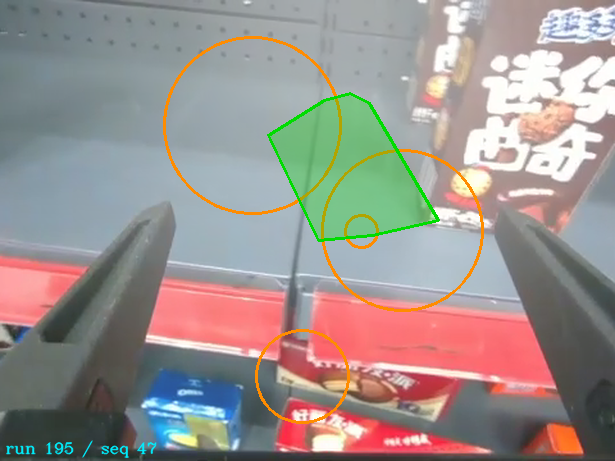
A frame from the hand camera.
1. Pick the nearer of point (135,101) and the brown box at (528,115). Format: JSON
{"result": "brown box at (528,115)"}
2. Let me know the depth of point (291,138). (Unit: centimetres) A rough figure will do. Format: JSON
{"result_cm": 35}
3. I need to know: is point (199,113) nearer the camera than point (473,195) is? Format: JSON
{"result": false}
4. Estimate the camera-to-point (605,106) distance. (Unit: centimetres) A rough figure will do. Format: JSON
{"result_cm": 23}
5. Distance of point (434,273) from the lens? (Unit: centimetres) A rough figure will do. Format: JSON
{"result_cm": 27}
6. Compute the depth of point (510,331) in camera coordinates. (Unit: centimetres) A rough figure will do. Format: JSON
{"result_cm": 25}
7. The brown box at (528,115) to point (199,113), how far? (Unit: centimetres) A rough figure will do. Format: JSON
{"result_cm": 26}
